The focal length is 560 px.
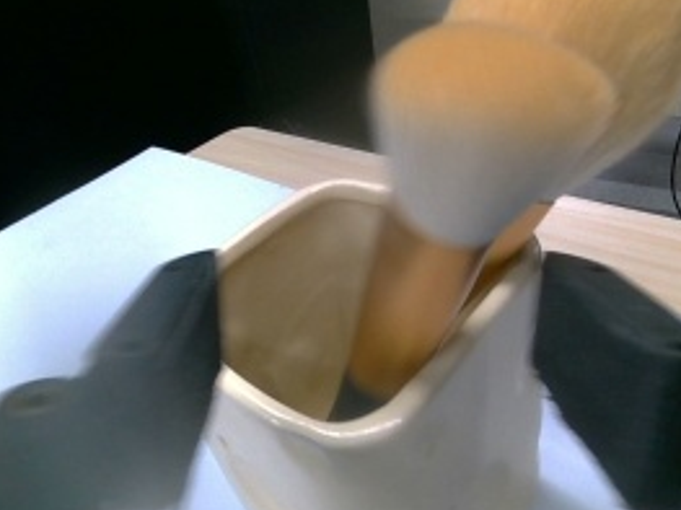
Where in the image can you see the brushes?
[506, 115]

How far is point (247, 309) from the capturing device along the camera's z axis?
174mm

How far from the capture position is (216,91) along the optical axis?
1.08 m

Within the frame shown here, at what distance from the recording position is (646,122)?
106 mm

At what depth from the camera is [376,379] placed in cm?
11.8

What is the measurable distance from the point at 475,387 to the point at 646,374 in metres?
0.05

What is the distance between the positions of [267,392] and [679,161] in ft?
5.32

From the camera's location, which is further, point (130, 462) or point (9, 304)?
point (9, 304)

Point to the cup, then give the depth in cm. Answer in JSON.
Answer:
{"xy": [389, 464], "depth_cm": 10.7}

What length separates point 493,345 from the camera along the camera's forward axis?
0.12m

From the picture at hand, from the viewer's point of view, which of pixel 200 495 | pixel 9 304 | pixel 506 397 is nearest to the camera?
pixel 506 397

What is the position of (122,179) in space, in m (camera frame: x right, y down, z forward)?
(-0.192, -0.066, 0.492)

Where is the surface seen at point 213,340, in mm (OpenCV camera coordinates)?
(-21, 14, 91)

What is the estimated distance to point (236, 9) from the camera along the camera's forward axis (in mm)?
1061

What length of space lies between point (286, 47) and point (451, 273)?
3.657ft

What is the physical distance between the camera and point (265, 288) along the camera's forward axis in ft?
0.58

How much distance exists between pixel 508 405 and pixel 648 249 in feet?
0.73

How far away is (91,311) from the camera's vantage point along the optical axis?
340mm

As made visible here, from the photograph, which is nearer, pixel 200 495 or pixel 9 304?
pixel 200 495
